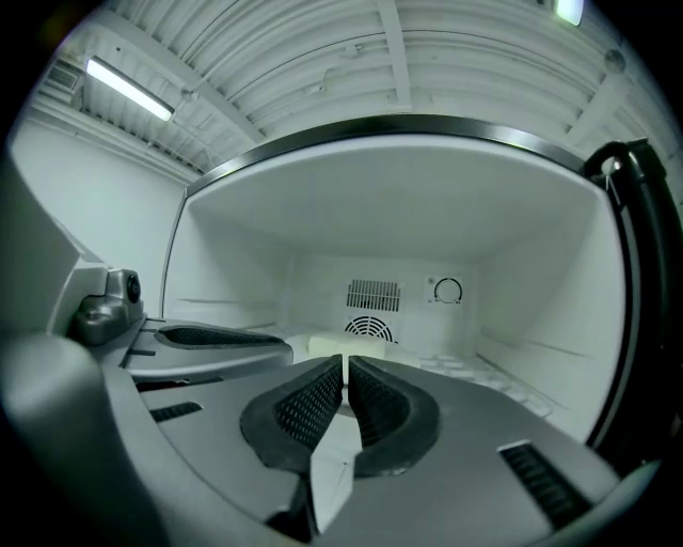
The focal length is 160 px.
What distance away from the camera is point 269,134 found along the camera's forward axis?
186.2 centimetres

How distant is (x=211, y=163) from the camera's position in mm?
2353

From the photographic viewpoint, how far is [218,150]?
2.02 meters

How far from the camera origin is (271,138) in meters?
1.80

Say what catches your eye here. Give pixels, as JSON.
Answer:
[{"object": "plate", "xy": [327, 345]}, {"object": "fan grille", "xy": [371, 329]}]
